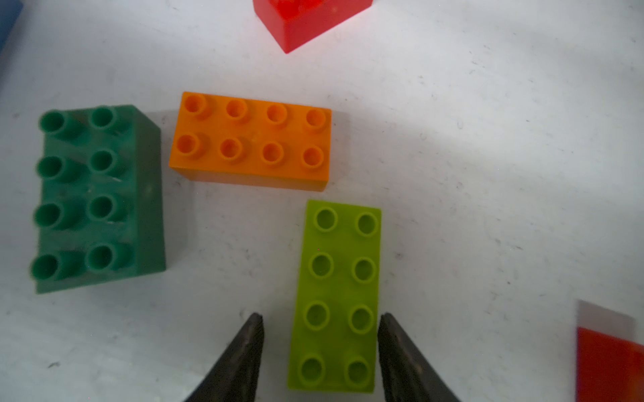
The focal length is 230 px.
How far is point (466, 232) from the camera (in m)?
0.11
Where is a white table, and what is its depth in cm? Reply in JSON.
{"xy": [487, 174], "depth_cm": 12.0}
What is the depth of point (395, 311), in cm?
10.2
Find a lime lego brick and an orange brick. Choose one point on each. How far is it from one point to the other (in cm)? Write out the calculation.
Lime lego brick: pixel (340, 278), depth ≈ 8.2 cm
Orange brick: pixel (250, 139), depth ≈ 8.9 cm
Offset across the image ≈ 6.0 cm
Depth offset = 8.9 - 8.2 = 0.7 cm
Distance = √(offset across the image² + depth offset²) = √(6.0² + 0.7²) = 6.0 cm
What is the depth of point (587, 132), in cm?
13.3
